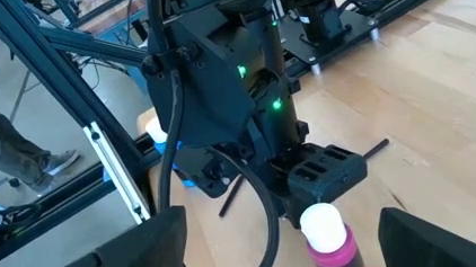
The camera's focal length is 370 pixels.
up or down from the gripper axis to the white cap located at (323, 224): down
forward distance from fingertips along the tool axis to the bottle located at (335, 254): 11.3 cm
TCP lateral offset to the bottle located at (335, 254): 4.5 cm right
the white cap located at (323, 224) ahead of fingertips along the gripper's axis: 11.2 cm
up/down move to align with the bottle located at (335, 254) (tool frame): 9.0 cm down
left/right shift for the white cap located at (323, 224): 3.5 cm right
